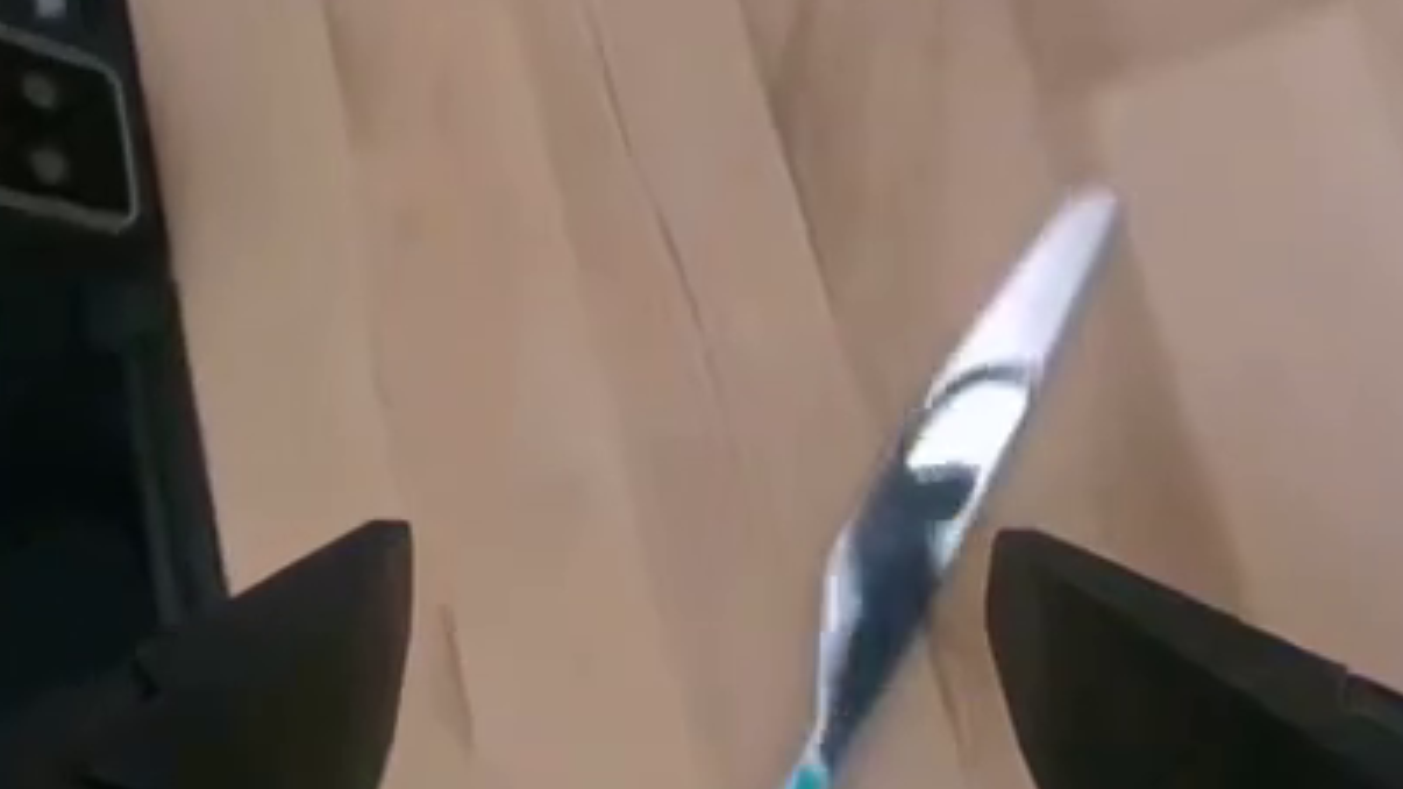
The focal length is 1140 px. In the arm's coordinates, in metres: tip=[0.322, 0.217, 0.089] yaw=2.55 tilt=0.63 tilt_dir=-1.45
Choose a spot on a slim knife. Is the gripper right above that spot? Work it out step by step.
Slim knife: at (926, 525)
Where the gripper would land: (919, 531)
Error right in the picture ≈ 0.001 m
Error up in the picture ≈ 0.001 m
Picture right, in the arm's axes = (cos(yaw), sin(yaw)) = (cos(2.55), sin(2.55)) = (-0.830, 0.558)
Picture up, in the arm's axes = (-sin(yaw), cos(yaw)) = (-0.558, -0.830)
Move = error right × picture right + error up × picture up = 0.001 × (-0.830, 0.558) + 0.001 × (-0.558, -0.830) = (-0.001, 0.000) m
Target = tip + move = (0.322, 0.217) + (-0.001, 0.000) = (0.321, 0.217) m
Distance to move = √((-0.001)² + 0.000²) = 0.001 m
Lined up (within 0.02 m)? 0.001 < 0.02, so yes
